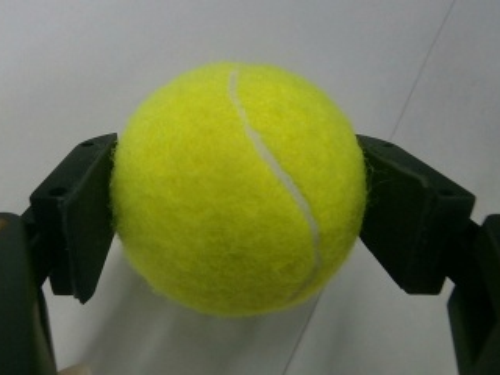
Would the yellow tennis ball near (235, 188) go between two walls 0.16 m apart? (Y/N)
Y
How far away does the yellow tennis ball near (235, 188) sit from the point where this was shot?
3 in
